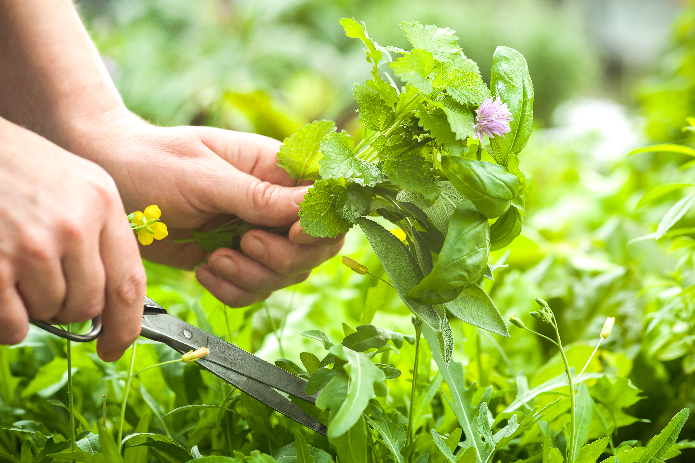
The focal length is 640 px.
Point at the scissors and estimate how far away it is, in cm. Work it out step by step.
Position in the image: (216, 362)
Endpoints: (30, 320), (314, 401)
Size in the image = sqrt((314 - 30)^2 + (401 - 320)^2) = 295 px
Actual size ≈ 17.5 cm
Depth = focal length * actual size / size in the image = 640 * 17.5 / 295 = 38.0 cm
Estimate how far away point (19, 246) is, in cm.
28.7
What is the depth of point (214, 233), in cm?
46.1
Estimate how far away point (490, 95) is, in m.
0.345
